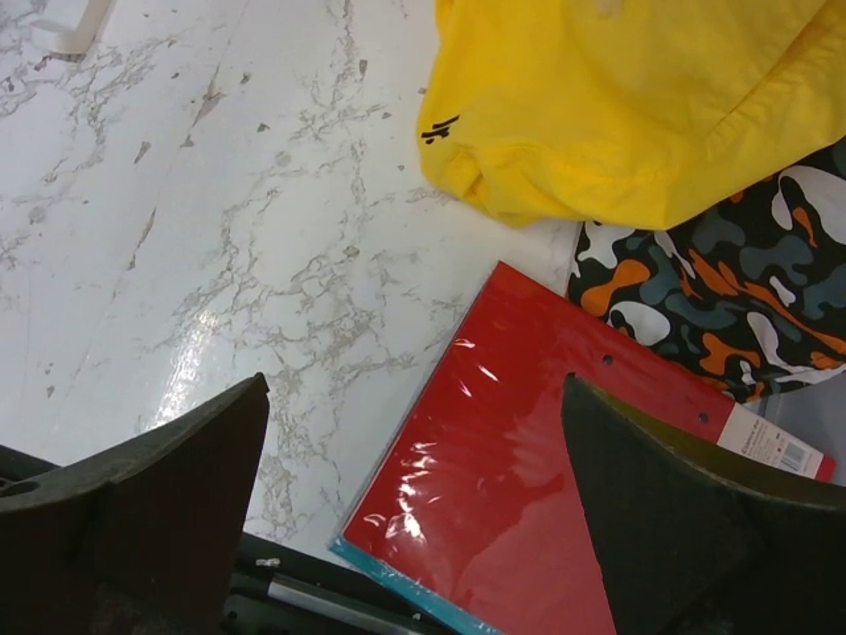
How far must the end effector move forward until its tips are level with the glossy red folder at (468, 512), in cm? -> 5.4 centimeters
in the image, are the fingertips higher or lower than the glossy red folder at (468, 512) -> higher
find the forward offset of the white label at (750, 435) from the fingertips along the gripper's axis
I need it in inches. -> 4.1 inches
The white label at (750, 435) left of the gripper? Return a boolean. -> false
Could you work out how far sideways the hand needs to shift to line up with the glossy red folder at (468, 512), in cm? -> right by 3.7 centimeters
